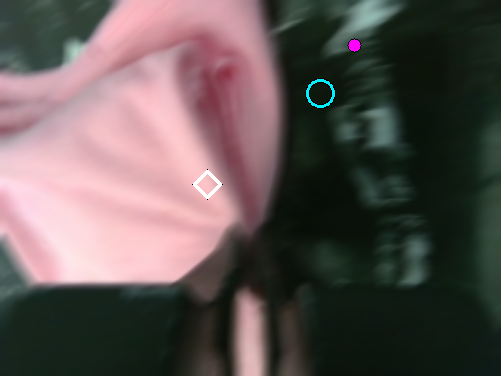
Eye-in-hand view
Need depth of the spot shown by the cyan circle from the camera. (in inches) 4.8
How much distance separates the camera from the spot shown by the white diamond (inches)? 4.9
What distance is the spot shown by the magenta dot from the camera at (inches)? 4.4
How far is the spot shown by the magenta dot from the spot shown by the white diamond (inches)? 3.0
